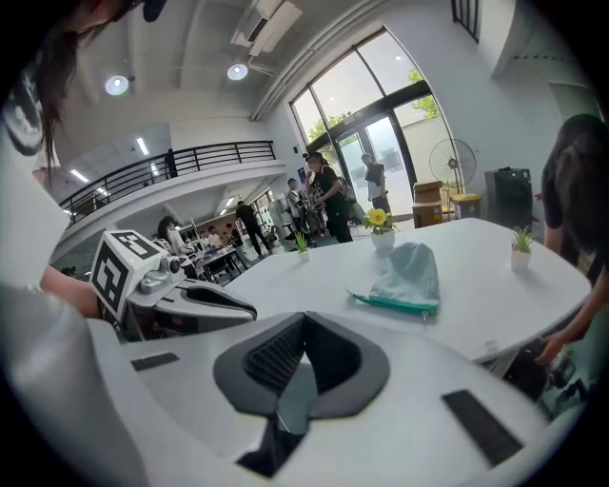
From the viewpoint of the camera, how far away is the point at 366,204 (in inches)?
135.93

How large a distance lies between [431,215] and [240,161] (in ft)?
16.227

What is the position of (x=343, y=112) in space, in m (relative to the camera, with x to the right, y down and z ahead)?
(0.968, -3.127, 2.754)

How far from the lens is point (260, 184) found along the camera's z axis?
5420 millimetres

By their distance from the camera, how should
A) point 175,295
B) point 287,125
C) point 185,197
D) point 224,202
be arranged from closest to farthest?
point 175,295 → point 185,197 → point 287,125 → point 224,202

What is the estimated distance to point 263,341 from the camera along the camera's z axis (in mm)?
63

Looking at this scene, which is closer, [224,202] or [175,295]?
[175,295]

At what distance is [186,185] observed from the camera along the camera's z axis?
2.958 m

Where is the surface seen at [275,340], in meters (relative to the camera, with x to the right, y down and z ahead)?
(-0.016, 0.057, 0.071)

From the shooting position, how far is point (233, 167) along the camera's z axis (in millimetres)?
3629

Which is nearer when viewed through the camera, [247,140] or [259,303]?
[259,303]

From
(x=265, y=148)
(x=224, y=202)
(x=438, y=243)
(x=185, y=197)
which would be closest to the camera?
(x=438, y=243)

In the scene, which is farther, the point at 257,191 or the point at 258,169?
the point at 257,191

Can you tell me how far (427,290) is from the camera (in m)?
0.222

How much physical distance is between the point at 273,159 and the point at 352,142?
2771mm

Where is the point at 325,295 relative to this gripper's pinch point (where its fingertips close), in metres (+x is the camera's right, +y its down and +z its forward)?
(0.064, 0.095, 0.260)

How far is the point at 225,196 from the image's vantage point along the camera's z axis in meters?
4.955

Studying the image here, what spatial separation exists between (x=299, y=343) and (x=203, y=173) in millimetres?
4465

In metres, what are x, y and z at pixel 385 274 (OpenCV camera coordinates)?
(0.198, 0.084, 0.317)

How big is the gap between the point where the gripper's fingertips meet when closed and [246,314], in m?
0.069

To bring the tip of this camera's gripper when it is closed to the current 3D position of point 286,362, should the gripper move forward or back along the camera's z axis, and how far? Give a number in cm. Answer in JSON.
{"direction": "back", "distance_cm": 2.9}

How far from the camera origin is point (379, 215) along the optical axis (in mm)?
447

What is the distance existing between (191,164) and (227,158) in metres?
1.062

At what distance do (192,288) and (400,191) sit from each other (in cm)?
364.7

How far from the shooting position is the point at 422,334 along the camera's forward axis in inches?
6.50

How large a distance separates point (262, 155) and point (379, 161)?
11.874 feet

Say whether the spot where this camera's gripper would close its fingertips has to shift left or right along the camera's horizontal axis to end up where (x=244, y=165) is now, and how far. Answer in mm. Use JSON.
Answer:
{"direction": "left", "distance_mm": 1795}
